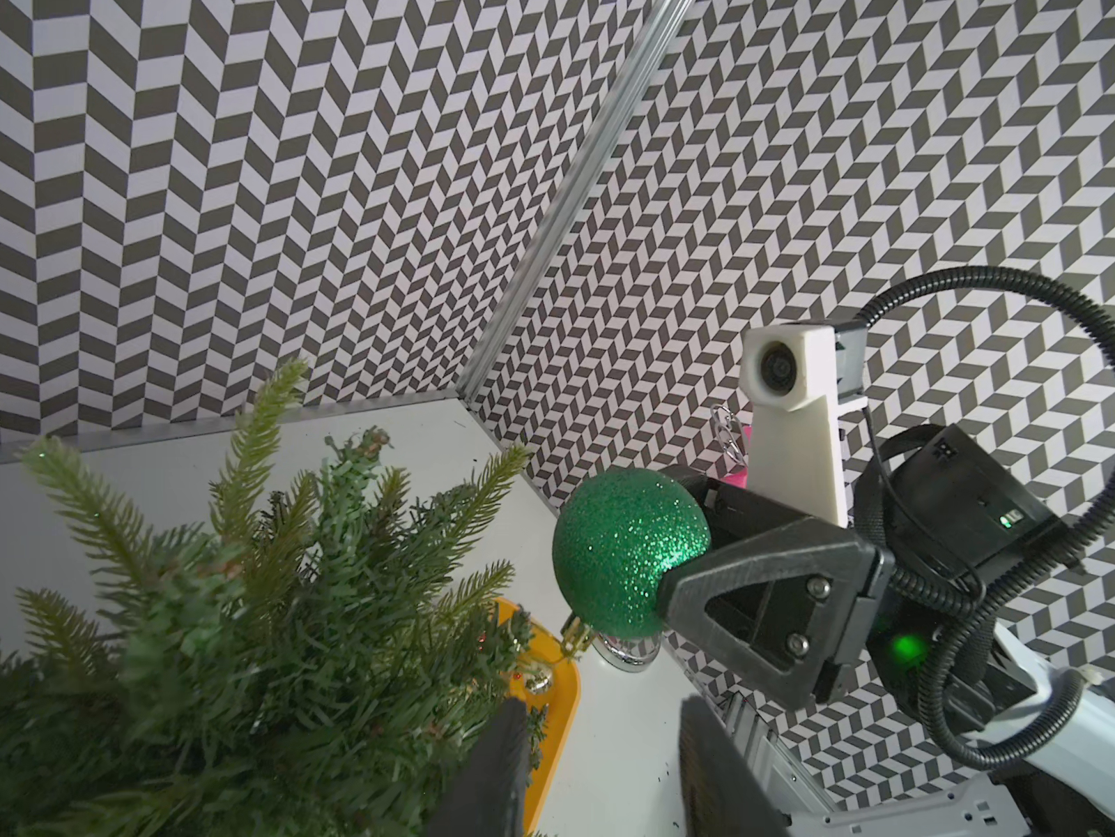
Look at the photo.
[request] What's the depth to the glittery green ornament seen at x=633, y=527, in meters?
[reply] 0.152 meters
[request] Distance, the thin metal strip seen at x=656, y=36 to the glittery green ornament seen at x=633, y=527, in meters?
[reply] 0.716 meters
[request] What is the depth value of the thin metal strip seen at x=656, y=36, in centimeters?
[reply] 62.2 centimeters
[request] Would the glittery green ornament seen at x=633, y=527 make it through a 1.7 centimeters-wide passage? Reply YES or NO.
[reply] NO
